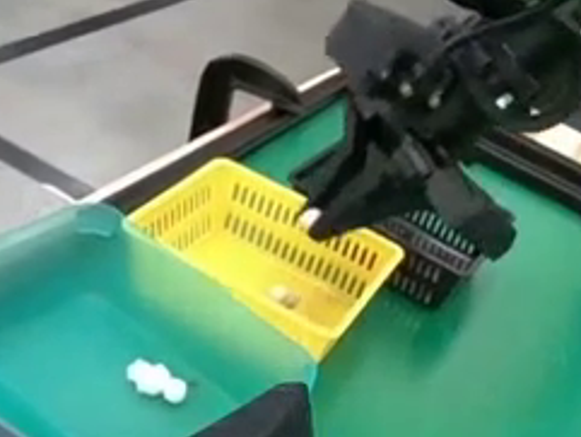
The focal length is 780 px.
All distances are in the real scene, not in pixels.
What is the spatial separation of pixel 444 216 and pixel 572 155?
0.499 metres

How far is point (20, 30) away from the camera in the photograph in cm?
244.9

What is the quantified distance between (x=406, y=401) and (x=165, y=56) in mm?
2147

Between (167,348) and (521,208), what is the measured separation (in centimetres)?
40.2

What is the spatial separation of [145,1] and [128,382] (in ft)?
8.284

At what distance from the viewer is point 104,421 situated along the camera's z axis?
46.2 centimetres

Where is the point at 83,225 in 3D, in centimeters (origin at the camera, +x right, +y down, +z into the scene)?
(-12.2, 0.6, 50.4)

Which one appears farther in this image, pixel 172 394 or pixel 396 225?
pixel 396 225

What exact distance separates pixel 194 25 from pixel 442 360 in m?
2.374

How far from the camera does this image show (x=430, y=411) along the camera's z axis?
517mm

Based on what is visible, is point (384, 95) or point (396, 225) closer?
point (384, 95)

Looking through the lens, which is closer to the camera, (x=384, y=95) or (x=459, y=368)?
(x=384, y=95)

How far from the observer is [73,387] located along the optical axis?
475mm

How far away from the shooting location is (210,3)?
2972 mm

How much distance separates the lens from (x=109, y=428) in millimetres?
458

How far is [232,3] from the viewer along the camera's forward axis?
3035 millimetres

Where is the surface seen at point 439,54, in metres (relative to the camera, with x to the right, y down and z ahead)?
(0.080, -0.086, 0.411)

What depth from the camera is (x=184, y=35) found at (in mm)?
2697

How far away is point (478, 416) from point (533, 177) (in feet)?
1.131

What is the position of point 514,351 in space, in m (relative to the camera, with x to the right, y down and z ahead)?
(0.175, 0.103, 0.584)

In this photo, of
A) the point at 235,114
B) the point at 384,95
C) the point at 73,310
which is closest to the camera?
the point at 384,95

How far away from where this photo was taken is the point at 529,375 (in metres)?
0.564

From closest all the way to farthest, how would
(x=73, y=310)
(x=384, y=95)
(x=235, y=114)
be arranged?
(x=384, y=95), (x=73, y=310), (x=235, y=114)
